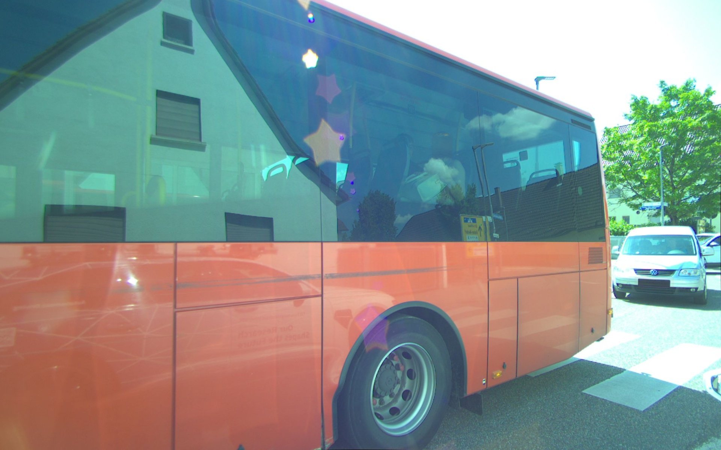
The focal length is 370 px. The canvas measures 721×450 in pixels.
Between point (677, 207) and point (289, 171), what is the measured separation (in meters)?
27.3

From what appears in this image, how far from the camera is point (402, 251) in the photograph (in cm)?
248

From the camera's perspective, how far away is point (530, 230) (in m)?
3.48

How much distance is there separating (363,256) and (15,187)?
5.32ft

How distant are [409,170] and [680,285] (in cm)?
892

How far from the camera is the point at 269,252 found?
189 cm

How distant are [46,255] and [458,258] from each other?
2372mm

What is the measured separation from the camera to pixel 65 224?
145 cm

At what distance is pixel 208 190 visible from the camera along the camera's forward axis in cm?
178

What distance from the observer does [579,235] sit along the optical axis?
3.99 metres

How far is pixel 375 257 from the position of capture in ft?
7.75

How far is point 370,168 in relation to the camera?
113 inches

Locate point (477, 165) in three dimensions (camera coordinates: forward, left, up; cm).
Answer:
(307, -95, 49)

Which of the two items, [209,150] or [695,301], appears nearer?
[209,150]

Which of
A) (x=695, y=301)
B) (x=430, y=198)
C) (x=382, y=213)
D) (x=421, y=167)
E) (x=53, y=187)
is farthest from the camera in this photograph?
(x=695, y=301)

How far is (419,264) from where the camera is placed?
2.55 meters

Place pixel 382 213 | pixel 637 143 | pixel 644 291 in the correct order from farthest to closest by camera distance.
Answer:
1. pixel 637 143
2. pixel 644 291
3. pixel 382 213

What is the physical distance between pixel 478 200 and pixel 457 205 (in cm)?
39

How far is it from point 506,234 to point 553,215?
0.82 meters

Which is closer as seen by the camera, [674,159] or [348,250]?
[348,250]

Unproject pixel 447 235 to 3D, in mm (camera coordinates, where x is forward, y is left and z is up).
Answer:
(2799, -637, -56)

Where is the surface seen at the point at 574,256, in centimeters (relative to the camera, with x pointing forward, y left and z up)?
(383, -219, -28)

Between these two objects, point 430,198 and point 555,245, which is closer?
point 430,198
